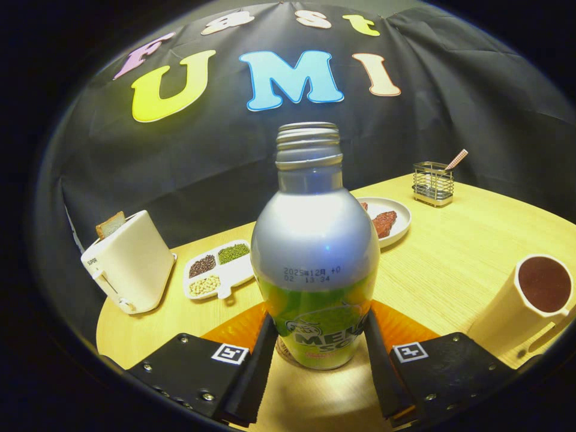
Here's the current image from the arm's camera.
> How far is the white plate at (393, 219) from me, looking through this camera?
342 millimetres.
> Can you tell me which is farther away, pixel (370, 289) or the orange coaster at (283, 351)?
The orange coaster at (283, 351).
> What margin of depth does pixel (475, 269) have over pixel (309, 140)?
100 millimetres.
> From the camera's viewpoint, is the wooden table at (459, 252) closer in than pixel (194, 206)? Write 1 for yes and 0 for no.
1
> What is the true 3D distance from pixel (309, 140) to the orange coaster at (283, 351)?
207 millimetres.
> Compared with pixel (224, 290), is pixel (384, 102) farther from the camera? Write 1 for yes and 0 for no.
1
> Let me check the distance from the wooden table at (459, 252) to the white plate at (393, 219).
151 millimetres.
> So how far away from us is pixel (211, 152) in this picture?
511 millimetres.
